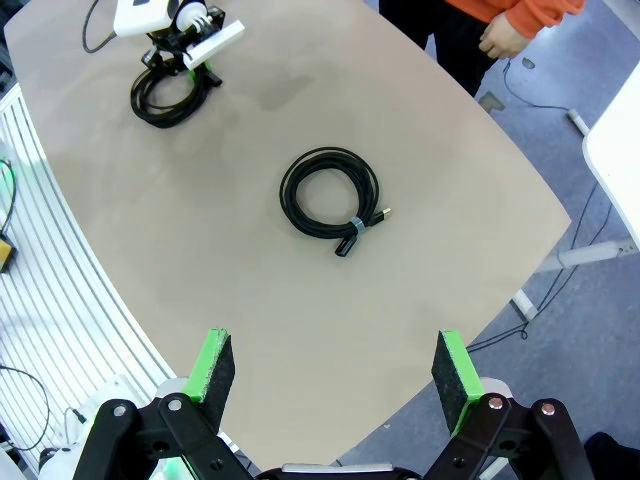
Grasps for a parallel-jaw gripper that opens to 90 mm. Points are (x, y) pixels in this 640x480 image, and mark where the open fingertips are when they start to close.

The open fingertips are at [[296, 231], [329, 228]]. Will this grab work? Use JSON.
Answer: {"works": false, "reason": "too_narrow"}

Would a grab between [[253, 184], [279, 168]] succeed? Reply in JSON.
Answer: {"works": false, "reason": "misses"}

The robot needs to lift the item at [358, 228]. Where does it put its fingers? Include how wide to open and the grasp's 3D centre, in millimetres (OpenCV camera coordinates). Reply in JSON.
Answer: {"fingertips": [[308, 245], [317, 214]], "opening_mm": 43, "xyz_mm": [-12, -25, 467]}

